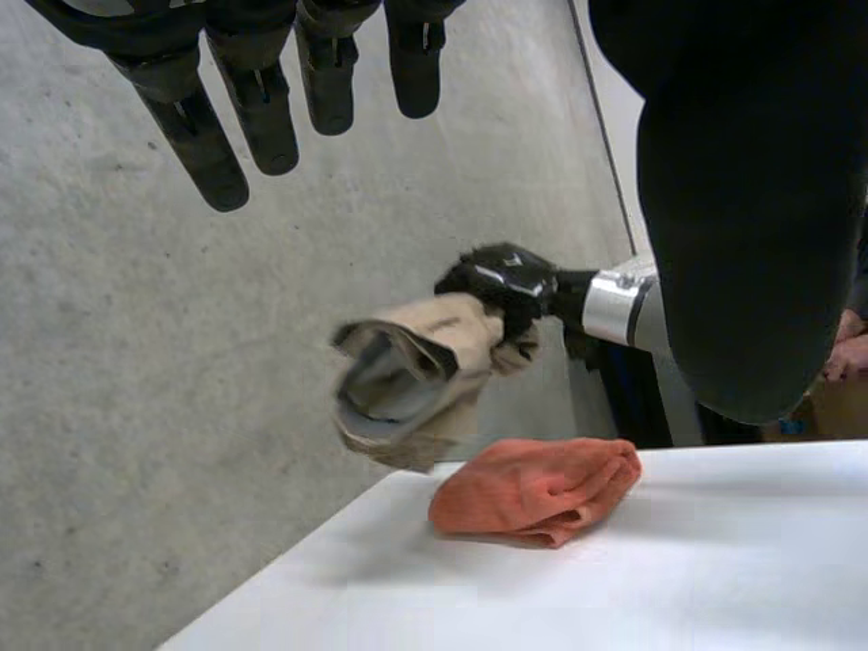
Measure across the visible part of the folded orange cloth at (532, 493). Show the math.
Real size ≈ 22.7 cm
Edges: (434, 493), (625, 493)
Size in pixels = 625 - 434 = 191 px
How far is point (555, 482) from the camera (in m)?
0.56
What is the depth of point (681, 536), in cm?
51.9
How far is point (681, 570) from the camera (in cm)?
46.9
